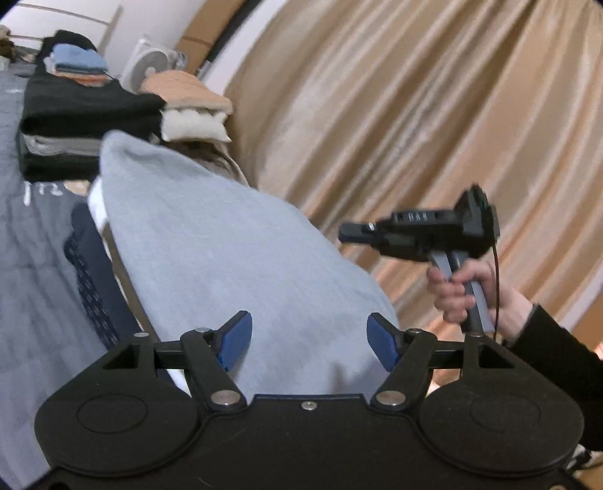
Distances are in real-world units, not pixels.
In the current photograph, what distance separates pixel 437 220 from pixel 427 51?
3.049ft

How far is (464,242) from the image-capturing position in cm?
27.5

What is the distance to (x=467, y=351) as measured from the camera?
0.076 m

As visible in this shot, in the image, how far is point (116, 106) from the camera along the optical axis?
0.333 m

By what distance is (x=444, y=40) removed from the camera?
755 mm

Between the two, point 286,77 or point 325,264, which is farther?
point 286,77

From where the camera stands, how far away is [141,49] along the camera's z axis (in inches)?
37.41

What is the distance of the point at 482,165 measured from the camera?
75.6cm

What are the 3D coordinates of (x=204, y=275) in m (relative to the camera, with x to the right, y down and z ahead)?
(-0.071, 0.018, 0.181)

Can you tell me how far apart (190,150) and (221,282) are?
1264 mm

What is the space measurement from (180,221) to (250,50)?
1.391 m

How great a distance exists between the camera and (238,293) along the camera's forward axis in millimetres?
186

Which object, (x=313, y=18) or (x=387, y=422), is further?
(x=313, y=18)

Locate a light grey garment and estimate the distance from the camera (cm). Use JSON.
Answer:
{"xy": [225, 256], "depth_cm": 20.7}

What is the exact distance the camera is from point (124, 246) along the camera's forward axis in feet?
0.553

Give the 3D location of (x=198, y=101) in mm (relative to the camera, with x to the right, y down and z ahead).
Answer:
(-508, -670, 1088)

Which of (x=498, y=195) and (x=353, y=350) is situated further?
(x=498, y=195)

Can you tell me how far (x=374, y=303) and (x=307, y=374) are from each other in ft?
0.420

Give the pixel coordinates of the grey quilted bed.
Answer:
(34, 301)
